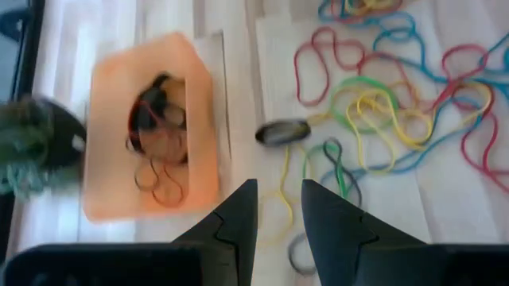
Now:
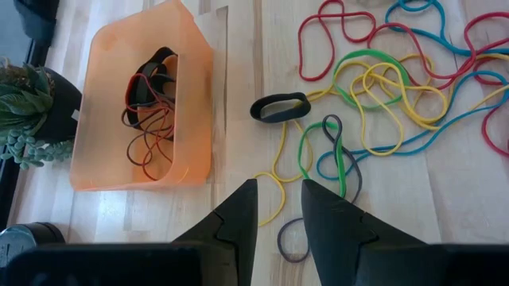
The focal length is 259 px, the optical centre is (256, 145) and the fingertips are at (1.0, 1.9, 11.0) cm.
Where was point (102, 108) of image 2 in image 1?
[107, 137]
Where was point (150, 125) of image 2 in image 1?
[155, 150]
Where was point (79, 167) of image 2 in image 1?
[91, 196]
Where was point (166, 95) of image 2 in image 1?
[168, 120]
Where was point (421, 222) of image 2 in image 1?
[414, 231]
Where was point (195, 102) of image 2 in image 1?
[202, 130]
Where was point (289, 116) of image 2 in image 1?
[291, 139]
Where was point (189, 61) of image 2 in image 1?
[194, 89]
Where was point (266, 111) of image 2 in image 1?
[269, 135]
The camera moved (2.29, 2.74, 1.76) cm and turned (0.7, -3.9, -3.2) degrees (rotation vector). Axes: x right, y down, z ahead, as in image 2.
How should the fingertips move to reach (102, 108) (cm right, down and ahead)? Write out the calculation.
In image 1: (107, 137)
Lens distortion: small
Without the rotation = (107, 137) rotated by (-0.7, 3.9, 3.2) degrees = (130, 133)
Parallax in x = 130 - 102 = 28 px
Pixels from centre = 130 - 256 = -126 px
Depth = (focal length * move right - pixels from centre * move ahead) / parallax = (259 * 2.29 - (-126) * 1.76) / 28 = (593.11 - (-221.76)) / 28 = 814.87 / 28 = 29.1 cm
Right of the camera: about -17.5 cm
Down from the camera: about -4.2 cm
Offset = (right, down, depth) - fingertips = (-17.5, -4.2, 29.1) - (1.0, 1.9, 11.0) = (-18.5, -6.1, 18.1) cm
Between the fingers? no
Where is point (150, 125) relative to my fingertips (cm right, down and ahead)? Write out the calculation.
In image 1: (155, 150)
Lens distortion: small
Without the rotation = (155, 150) rotated by (-0.7, 3.9, 3.2) degrees = (175, 148)
Parallax in x = 175 - 150 = 25 px
Pixels from centre = 175 - 256 = -81 px
Depth = (focal length * move right - pixels from centre * move ahead) / parallax = (259 * 2.29 - (-81) * 1.76) / 25 = (593.11 - (-142.56)) / 25 = 735.67 / 25 = 29.4 cm
Right of the camera = (x - centre x) * depth / focal length = (150 - 256) * 29.4 / 259 = -12.0 cm
Down from the camera = (y - centre y) * depth / focal length = (125 - 145) * 29.4 / 259 = -2.3 cm
Offset = (right, down, depth) - fingertips = (-12.0, -2.3, 29.4) - (1.0, 1.9, 11.0) = (-13.0, -4.2, 18.4) cm
Between the fingers? no
